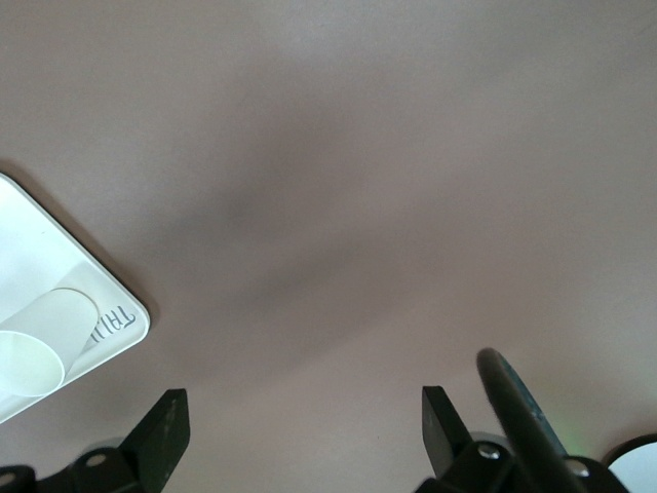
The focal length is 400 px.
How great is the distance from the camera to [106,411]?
488 mm

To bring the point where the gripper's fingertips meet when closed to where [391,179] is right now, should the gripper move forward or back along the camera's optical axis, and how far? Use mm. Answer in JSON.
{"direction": "forward", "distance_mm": 194}

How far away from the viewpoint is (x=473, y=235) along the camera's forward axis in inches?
15.09

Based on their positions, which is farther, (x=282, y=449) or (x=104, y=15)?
(x=282, y=449)

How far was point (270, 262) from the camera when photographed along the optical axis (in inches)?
15.53

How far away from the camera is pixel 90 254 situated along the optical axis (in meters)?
0.390

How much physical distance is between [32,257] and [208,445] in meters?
0.311

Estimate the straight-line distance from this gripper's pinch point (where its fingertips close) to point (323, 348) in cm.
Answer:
28.6

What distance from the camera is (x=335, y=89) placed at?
324mm

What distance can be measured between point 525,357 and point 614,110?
271 mm

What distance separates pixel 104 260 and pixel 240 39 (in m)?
0.249

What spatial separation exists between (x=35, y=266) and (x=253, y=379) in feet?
0.837

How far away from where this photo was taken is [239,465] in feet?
1.756

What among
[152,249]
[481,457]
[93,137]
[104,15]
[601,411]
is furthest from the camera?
[601,411]

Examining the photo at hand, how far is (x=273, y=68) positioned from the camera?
316 millimetres

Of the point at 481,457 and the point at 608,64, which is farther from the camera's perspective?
the point at 608,64

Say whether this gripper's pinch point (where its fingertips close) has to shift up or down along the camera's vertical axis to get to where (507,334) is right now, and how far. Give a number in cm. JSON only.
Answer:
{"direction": "down", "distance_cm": 3.5}

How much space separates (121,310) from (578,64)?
482mm

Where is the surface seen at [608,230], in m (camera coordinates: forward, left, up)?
(0.382, -0.269, 0.017)

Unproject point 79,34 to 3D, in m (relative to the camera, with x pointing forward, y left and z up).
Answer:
(0.304, 0.194, 0.165)

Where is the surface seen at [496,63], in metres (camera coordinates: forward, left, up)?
(0.316, -0.133, 0.148)

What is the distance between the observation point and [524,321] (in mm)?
430

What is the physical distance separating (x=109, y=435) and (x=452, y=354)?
17.54 inches

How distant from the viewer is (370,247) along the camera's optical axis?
15.26 inches

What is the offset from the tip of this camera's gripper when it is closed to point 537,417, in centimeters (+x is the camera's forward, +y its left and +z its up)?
(-6.0, -6.5, 1.5)

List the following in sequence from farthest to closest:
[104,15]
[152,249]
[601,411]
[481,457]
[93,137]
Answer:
[601,411]
[152,249]
[93,137]
[104,15]
[481,457]
